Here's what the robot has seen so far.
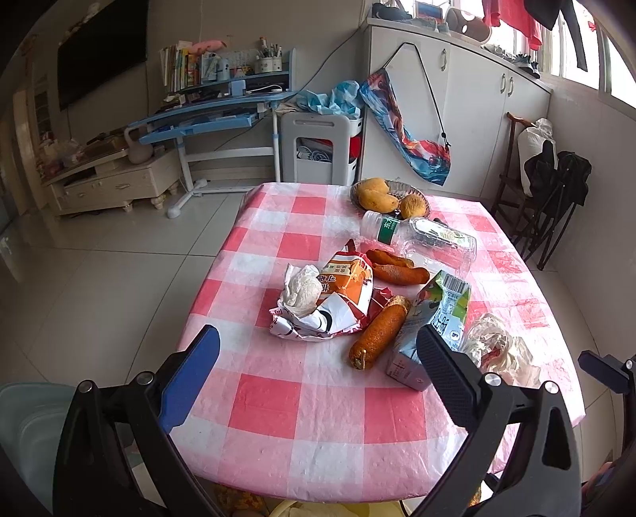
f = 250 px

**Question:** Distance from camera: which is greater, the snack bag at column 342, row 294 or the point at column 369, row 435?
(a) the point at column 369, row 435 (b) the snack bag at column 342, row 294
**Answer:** b

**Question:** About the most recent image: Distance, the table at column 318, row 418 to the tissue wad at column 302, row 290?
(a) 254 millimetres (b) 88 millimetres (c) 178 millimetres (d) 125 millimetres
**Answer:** d

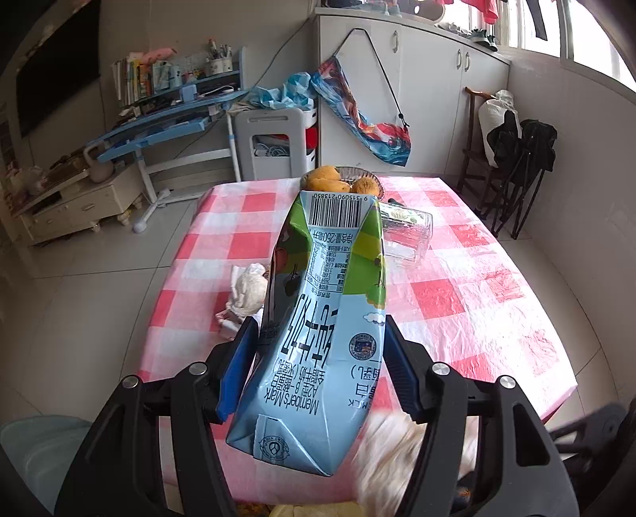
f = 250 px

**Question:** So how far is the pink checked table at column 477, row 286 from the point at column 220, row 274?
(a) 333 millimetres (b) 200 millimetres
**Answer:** a

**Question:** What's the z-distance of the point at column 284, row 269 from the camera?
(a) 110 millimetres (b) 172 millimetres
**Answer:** a

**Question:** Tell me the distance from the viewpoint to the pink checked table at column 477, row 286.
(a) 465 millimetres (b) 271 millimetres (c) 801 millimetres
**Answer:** b

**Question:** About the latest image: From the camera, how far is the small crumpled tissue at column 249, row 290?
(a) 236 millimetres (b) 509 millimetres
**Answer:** a

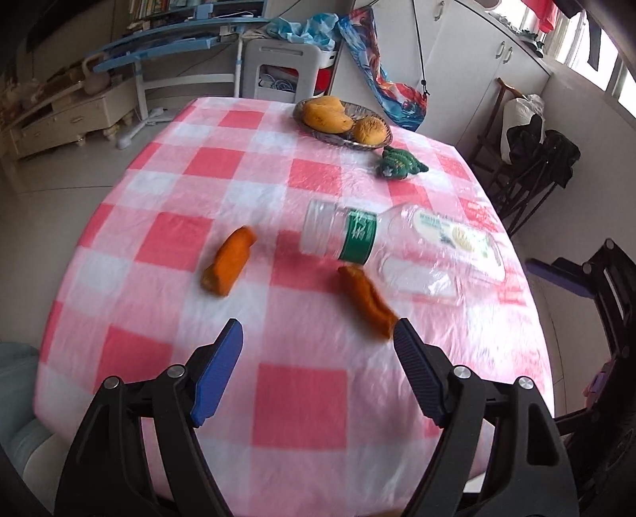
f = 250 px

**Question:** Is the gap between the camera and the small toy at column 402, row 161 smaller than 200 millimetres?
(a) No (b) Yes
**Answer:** a

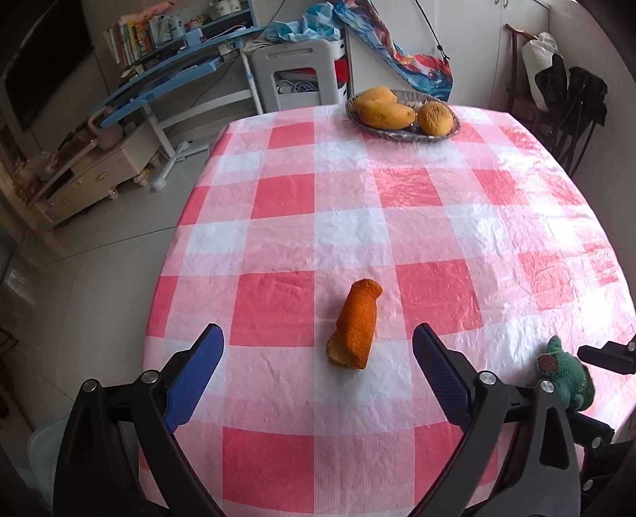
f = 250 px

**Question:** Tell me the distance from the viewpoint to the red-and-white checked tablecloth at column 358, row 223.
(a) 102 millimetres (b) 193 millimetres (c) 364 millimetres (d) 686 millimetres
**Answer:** b

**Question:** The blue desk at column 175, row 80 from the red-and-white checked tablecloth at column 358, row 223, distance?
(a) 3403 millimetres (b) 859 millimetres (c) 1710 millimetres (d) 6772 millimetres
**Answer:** b

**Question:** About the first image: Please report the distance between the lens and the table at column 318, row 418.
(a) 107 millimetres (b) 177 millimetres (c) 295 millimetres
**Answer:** b

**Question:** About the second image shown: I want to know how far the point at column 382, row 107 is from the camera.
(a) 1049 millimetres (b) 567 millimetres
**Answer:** a

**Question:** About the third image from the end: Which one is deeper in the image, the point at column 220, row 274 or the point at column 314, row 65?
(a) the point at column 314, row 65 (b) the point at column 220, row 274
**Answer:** a

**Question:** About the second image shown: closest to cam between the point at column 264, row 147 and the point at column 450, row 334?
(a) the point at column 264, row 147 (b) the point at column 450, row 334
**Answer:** b

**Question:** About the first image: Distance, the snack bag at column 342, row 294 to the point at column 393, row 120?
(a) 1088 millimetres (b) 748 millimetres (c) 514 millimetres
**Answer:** a

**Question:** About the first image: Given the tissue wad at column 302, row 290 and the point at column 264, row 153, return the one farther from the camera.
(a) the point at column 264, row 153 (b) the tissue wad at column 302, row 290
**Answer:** a

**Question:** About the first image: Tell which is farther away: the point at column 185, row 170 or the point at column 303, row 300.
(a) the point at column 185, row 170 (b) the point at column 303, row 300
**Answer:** a

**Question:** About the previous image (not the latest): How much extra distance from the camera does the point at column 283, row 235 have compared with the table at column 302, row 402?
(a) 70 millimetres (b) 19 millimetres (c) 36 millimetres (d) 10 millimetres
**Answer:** a

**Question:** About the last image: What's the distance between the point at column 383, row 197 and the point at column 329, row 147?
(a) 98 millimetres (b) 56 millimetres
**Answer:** a

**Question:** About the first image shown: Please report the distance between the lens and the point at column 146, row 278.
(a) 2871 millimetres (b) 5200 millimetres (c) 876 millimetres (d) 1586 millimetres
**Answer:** c

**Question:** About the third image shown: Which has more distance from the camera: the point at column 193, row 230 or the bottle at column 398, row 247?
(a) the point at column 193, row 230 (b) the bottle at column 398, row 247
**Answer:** a

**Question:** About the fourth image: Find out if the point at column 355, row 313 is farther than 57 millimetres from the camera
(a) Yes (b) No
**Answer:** a

